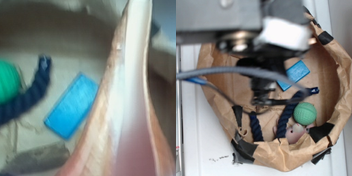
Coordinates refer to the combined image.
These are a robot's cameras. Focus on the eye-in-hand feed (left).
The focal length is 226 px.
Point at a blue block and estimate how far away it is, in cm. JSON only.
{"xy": [73, 116], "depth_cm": 21.4}
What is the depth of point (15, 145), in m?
0.211
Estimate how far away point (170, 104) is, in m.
0.225
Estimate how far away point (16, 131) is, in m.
0.213
